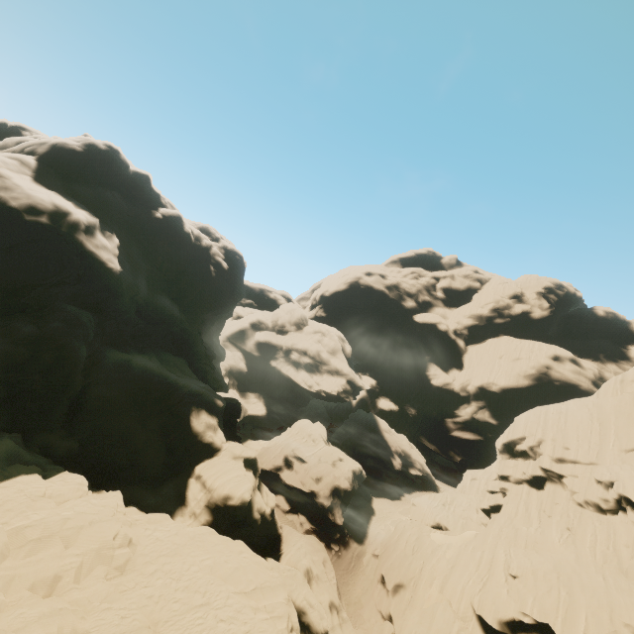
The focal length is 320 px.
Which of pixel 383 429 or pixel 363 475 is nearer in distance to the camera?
pixel 363 475

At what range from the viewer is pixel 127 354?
3469 centimetres

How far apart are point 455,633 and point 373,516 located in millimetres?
20845

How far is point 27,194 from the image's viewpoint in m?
27.5

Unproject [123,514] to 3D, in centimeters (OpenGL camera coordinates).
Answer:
(-1240, -1265, -2030)

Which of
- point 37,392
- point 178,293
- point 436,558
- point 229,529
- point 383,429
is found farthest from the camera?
point 383,429

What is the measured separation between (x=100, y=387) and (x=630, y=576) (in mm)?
48789

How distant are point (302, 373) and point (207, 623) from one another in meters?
54.0

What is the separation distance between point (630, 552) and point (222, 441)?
4037 cm

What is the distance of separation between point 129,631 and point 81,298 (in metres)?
27.9

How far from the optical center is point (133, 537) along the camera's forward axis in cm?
1902

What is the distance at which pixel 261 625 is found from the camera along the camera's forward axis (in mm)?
17469

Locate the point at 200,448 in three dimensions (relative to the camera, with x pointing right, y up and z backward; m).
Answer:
(-11.96, -13.48, -32.56)

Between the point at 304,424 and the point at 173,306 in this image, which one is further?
the point at 304,424

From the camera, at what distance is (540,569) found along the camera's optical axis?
29.6 metres

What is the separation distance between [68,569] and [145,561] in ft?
13.0

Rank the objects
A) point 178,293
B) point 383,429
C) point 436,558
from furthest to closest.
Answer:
point 383,429 > point 178,293 > point 436,558

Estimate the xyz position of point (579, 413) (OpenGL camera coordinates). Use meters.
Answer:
(36.96, -13.63, -44.72)

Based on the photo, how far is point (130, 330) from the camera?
3738 cm

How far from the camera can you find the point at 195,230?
174ft

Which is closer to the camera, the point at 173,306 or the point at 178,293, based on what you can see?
the point at 173,306

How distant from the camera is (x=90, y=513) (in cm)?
1844

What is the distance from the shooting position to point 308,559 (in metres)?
30.3
